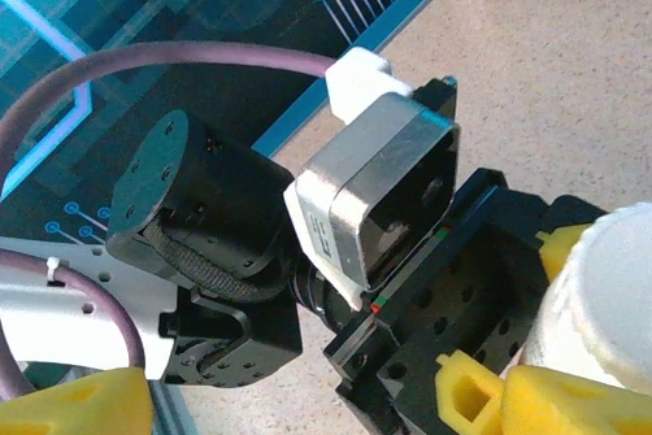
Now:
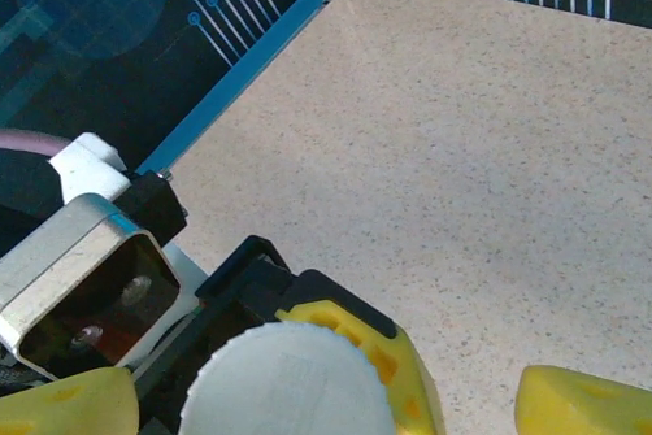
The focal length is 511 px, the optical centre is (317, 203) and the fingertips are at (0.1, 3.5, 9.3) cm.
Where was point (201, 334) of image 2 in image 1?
[456, 255]
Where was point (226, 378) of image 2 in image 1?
[612, 251]
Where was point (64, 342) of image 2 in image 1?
[378, 234]
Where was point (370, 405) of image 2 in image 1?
out of view
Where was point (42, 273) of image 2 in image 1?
[374, 156]
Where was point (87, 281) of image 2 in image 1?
[417, 166]
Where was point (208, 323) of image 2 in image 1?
[462, 245]
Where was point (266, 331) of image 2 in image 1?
[639, 210]
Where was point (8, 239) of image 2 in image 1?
[238, 167]
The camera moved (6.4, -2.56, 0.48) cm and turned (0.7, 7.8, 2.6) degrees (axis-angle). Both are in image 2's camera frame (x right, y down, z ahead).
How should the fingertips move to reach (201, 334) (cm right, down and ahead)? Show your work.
In image 1: (456, 255)
Lens distortion: small
With the camera's turn undone = (456, 255) rotated by (-0.7, -7.8, -2.6) degrees = (386, 255)
Parallax in x = 386 - 201 = 185 px
Pixels from centre = 386 - 317 = 69 px
Depth = (focal length * move right - pixels from centre * move ahead) / parallax = (511 * 6.4 - 69 * 0.48) / 185 = (3270.4 - 33.12) / 185 = 3237.28 / 185 = 17.5 cm
Right of the camera = (x - centre x) * depth / focal length = (201 - 317) * 17.5 / 511 = -4.0 cm
Down from the camera = (y - centre y) * depth / focal length = (334 - 203) * 17.5 / 511 = 4.5 cm
Offset = (right, down, depth) - fingertips = (-4.0, 4.5, 17.5) - (0.1, 3.5, 9.3) = (-4.1, 1.0, 8.2) cm
Between the fingers? no
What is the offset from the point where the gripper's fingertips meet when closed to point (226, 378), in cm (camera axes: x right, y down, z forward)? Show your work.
In image 1: (612, 251)
Lens distortion: small
With the camera's turn undone = (612, 251) rotated by (-0.7, -7.8, -2.6) degrees = (528, 243)
Parallax in x = 528 - 226 = 302 px
Pixels from centre = 528 - 317 = 211 px
Depth = (focal length * move right - pixels from centre * move ahead) / parallax = (511 * 6.4 - 211 * 0.48) / 302 = (3270.4 - 101.28) / 302 = 3169.12 / 302 = 10.5 cm
Right of the camera = (x - centre x) * depth / focal length = (226 - 317) * 10.5 / 511 = -1.9 cm
Down from the camera = (y - centre y) * depth / focal length = (378 - 203) * 10.5 / 511 = 3.6 cm
Offset = (right, down, depth) - fingertips = (-1.9, 3.6, 10.5) - (0.1, 3.5, 9.3) = (-2.0, 0.1, 1.2) cm
Between the fingers? maybe
